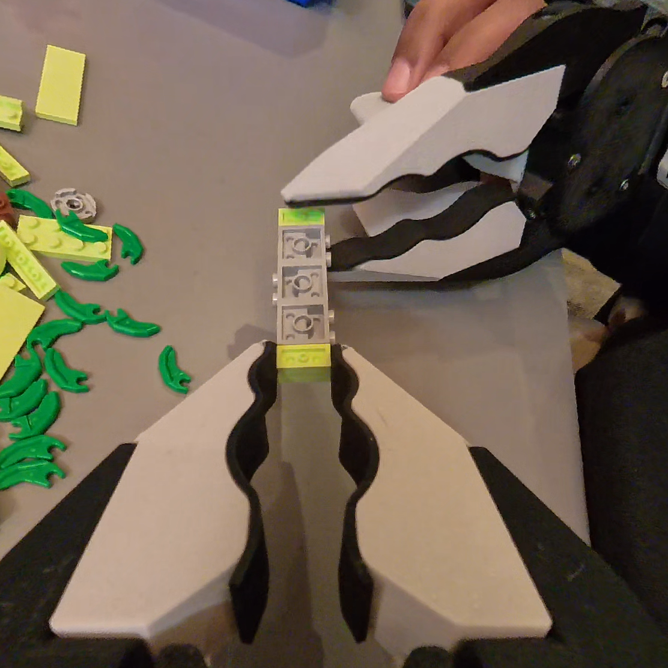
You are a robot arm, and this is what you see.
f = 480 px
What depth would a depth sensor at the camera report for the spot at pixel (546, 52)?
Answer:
The distance from the camera to the spot at pixel (546, 52) is 17.3 cm.
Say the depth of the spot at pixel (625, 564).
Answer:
The estimated depth of the spot at pixel (625, 564) from the camera is 18.4 cm.
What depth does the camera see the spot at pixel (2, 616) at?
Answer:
The estimated depth of the spot at pixel (2, 616) from the camera is 5.7 cm.
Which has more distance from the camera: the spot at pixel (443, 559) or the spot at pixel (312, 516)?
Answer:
Measured from the camera, the farther of the spot at pixel (312, 516) and the spot at pixel (443, 559) is the spot at pixel (312, 516).
